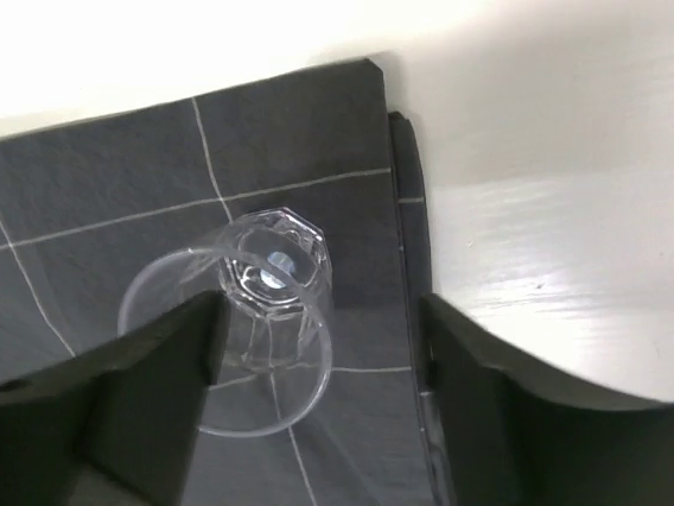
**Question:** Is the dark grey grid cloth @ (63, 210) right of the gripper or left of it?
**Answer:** Left.

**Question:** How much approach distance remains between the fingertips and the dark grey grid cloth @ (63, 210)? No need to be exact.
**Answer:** Approximately 5 centimetres.

